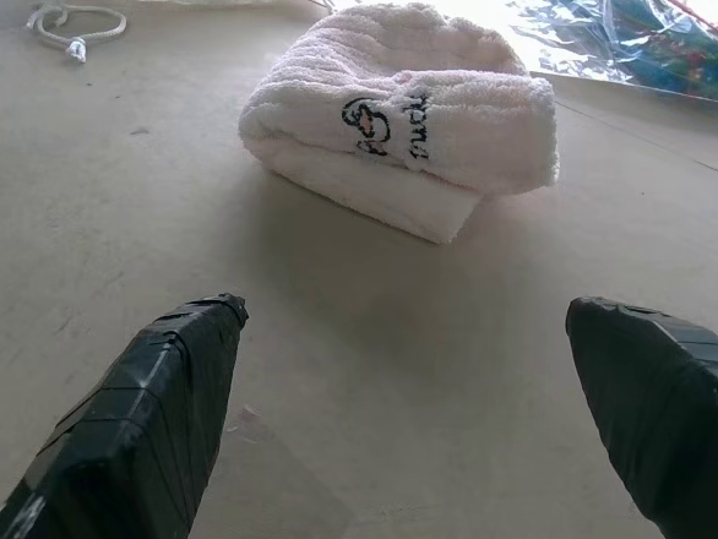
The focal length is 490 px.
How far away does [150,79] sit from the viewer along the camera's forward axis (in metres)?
0.26

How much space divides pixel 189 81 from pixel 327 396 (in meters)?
0.20

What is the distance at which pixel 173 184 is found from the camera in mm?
204

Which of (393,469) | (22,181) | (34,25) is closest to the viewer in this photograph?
(393,469)

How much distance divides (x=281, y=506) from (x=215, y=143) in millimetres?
165

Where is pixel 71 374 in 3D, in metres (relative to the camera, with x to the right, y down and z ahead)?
(-0.083, 0.030, 0.139)

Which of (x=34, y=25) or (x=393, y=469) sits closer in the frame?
(x=393, y=469)

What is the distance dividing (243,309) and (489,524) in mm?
85

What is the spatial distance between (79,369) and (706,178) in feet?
1.08

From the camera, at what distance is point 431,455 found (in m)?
0.14

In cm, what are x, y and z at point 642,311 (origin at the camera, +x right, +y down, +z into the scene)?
(4.7, 0.7, 8.2)

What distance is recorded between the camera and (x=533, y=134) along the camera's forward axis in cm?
17.9

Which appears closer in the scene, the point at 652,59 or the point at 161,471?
the point at 161,471

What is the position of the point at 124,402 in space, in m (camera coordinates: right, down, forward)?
(-0.029, 0.017, 0.060)

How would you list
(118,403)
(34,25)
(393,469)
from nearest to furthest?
(118,403)
(393,469)
(34,25)

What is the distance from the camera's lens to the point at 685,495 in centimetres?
6.8

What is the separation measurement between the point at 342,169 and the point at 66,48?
0.19 meters

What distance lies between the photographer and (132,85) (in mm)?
252

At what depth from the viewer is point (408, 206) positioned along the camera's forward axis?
194mm

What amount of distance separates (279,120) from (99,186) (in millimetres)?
78

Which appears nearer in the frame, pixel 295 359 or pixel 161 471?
pixel 161 471

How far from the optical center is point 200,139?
22.9 centimetres

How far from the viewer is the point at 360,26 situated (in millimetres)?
244
